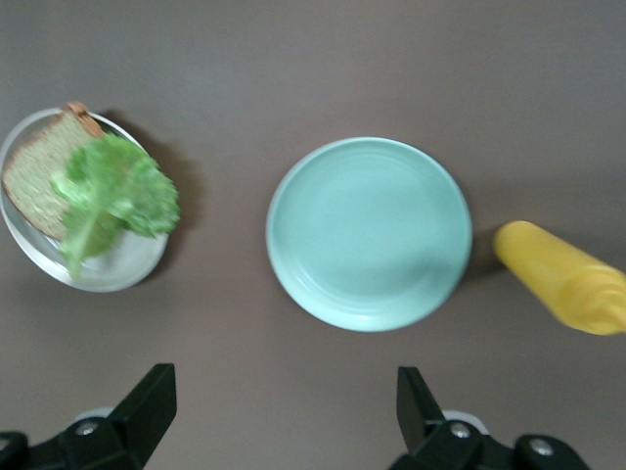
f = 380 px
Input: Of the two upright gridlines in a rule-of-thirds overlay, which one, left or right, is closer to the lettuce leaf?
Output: left
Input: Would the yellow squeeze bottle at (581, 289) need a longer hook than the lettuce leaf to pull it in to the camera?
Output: no
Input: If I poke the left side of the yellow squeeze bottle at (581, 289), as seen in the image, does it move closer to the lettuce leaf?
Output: no
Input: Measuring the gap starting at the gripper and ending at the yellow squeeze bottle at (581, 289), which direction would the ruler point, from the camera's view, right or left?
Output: right
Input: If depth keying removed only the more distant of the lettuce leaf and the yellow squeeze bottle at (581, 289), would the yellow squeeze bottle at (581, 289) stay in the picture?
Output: yes
